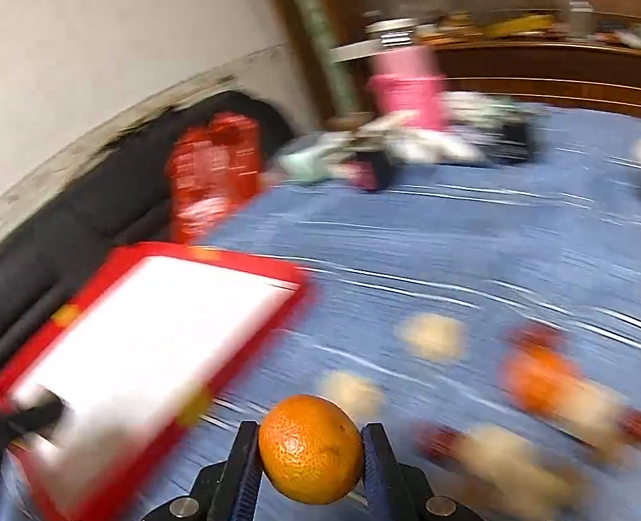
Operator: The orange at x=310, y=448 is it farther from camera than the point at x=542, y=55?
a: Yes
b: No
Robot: b
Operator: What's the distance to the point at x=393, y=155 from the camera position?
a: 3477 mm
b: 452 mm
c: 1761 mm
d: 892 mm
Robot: b
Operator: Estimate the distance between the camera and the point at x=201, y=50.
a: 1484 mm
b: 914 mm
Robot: a
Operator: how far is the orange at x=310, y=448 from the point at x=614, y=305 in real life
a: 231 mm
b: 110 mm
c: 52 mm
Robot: a
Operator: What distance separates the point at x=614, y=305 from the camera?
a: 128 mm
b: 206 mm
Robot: b
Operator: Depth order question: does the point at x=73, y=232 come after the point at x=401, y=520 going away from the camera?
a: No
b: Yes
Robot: b
